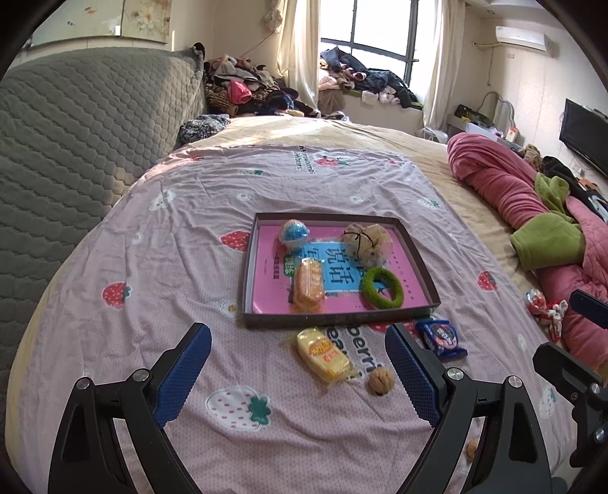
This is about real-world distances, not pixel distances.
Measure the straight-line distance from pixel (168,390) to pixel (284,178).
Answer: 610mm
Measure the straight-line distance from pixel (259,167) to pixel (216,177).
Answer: 137mm
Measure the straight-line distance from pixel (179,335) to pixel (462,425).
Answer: 327mm
